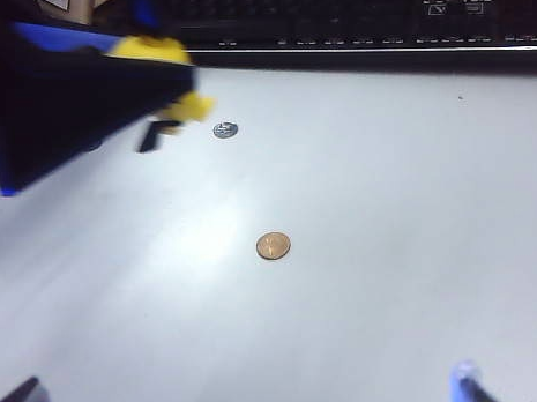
Would the coin make it through a 40 millimetres-wide passage? (Y/N)
Answer: Y
What's the depth to the coin, in mm? Don't use digits.
Answer: three hundred six millimetres
please estimate depth for the held doll
[mm] Don't use digits.
Answer: two hundred seventeen millimetres
